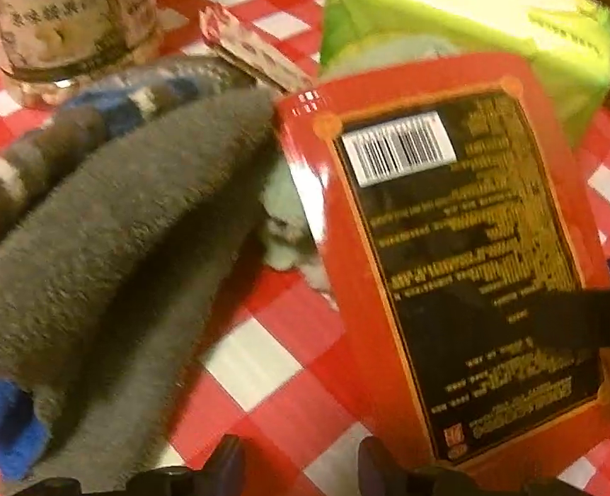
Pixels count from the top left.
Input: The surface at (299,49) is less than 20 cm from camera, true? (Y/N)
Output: N
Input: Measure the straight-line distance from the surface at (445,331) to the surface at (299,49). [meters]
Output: Approx. 0.207 m
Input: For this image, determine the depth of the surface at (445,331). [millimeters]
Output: Approx. 168 mm
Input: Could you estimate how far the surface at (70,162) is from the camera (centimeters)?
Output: Approx. 15.4 cm
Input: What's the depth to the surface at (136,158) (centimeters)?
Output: Approx. 14.6 cm
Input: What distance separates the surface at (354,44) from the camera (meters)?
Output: Approx. 0.236 m
